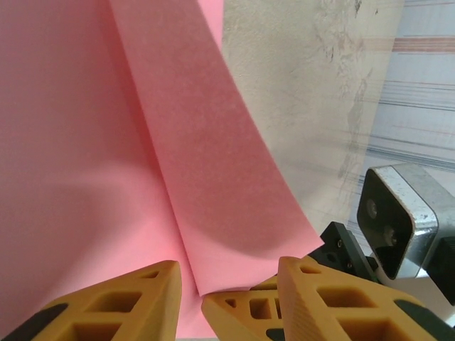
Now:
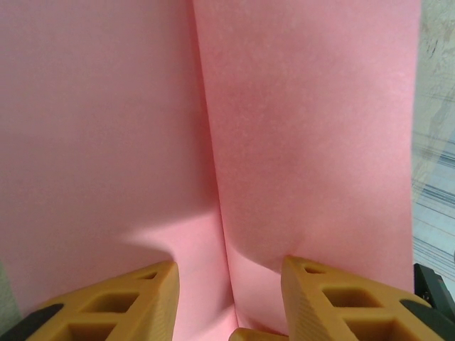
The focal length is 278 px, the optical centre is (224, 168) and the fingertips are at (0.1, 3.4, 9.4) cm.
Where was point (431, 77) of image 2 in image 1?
[336, 78]
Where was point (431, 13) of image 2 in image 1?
[320, 26]
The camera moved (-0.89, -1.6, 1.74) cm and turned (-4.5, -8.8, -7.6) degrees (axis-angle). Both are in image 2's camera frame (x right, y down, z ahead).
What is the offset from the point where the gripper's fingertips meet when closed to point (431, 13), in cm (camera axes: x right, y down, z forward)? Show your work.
Match in image 1: (320, 26)
Lens distortion: small
Without the rotation = (320, 26) rotated by (4.5, 8.8, 7.6) degrees = (399, 4)
Shift in x = 399 - 431 = -32 px
Pixels from centre = 399 - 224 = 175 px
Depth = (focal length * move right - pixels from centre * move ahead) / shift = (278 * (-0.89) - 175 * 1.74) / (-32) = (-247.42 - 304.5) / (-32) = -551.92 / (-32) = 17.2 cm
Right of the camera = (x - centre x) * depth / focal length = (431 - 224) * 17.2 / 278 = 12.8 cm
Down from the camera = (y - centre y) * depth / focal length = (13 - 168) * 17.2 / 278 = -9.6 cm
From the fingertips = (right, down, depth) - fingertips = (12.8, -9.6, 17.2) - (0.1, 3.4, 9.4) = (12.7, -13.0, 7.8) cm
Would closing now pinch that exact spot? no
